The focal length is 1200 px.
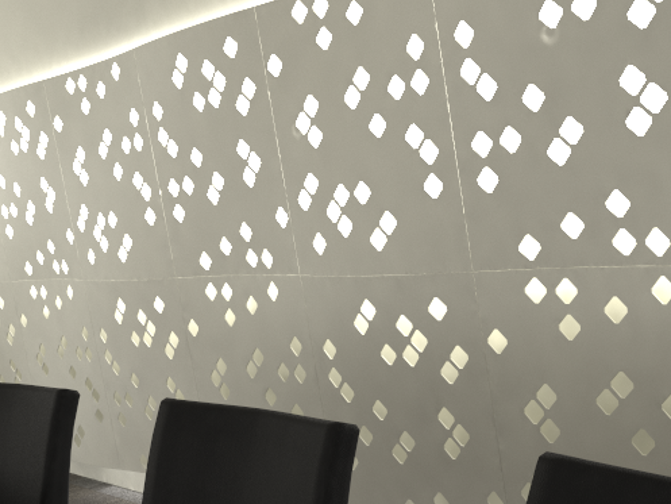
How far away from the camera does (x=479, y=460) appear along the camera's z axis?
2.58 metres

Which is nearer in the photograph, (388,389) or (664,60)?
(664,60)

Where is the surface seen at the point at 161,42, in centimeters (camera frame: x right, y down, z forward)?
(-46, -55, 320)

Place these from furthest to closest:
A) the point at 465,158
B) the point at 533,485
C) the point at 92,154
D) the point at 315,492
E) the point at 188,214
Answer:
1. the point at 92,154
2. the point at 188,214
3. the point at 465,158
4. the point at 315,492
5. the point at 533,485

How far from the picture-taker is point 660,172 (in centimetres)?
210

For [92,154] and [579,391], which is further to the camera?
[92,154]

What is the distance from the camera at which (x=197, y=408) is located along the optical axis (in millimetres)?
1632

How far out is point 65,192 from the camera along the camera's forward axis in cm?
386

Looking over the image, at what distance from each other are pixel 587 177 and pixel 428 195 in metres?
0.41

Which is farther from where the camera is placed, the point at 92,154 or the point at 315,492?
the point at 92,154

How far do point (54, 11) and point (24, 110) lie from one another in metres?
0.34

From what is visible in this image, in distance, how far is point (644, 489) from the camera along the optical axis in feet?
3.38

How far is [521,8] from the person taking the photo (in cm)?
225

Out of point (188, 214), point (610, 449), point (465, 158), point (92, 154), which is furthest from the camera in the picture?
point (92, 154)

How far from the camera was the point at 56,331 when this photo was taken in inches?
164

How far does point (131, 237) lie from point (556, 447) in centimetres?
162

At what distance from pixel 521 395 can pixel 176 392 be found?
1.41m

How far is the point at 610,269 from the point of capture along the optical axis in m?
2.24

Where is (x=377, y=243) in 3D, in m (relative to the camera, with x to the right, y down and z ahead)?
(0.10, -0.02, 2.81)

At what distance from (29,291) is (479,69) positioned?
7.89ft

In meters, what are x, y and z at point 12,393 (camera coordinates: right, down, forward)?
(-0.57, 0.25, 2.06)

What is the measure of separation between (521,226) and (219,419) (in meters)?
0.98

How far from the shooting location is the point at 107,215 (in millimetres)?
3651
